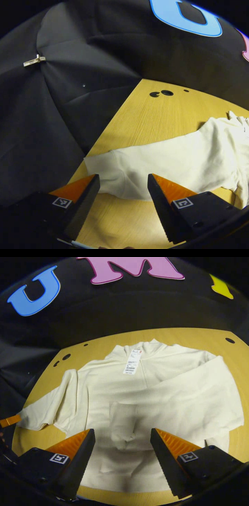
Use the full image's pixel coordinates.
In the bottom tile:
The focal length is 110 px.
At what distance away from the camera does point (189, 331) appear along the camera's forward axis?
0.443 meters

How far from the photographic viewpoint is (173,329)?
47.6 cm

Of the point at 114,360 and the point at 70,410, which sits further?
the point at 114,360

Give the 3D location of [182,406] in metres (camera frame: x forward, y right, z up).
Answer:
(0.205, 0.121, -0.059)

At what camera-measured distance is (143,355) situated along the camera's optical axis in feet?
1.214

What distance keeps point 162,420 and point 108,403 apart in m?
0.144

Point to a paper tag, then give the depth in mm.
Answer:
[132,362], 360 mm

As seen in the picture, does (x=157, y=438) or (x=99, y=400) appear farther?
(x=99, y=400)

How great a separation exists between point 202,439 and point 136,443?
13.0cm

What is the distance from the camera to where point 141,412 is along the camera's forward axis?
0.746 ft

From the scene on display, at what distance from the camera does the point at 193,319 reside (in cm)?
40.1

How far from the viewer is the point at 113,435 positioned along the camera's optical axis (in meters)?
0.182

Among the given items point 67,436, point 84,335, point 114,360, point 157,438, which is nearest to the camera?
point 157,438

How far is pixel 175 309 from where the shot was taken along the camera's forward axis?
36.9 cm

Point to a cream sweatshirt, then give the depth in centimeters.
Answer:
[161, 395], 24.1 centimeters

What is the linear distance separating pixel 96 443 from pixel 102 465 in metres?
0.060

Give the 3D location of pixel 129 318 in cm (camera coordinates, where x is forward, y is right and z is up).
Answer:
(45.4, 2.5, 34.2)

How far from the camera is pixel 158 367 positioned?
1.044 ft

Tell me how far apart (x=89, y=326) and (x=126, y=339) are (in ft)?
0.698
